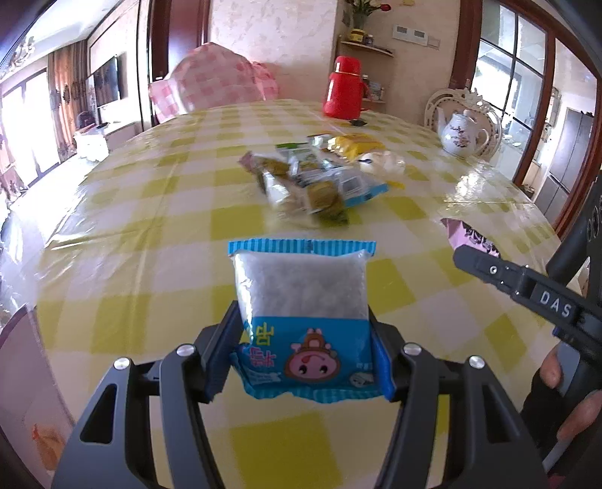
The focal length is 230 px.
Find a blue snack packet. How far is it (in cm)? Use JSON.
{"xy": [301, 291], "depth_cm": 9.5}
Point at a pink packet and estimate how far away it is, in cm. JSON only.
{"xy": [461, 233], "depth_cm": 16.6}
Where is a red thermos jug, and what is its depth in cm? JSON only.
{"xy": [345, 85], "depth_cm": 62.2}
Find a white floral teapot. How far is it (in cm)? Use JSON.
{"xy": [458, 134], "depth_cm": 54.0}
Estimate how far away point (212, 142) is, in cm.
43.5
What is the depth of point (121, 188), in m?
0.286
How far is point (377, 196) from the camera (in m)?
0.312
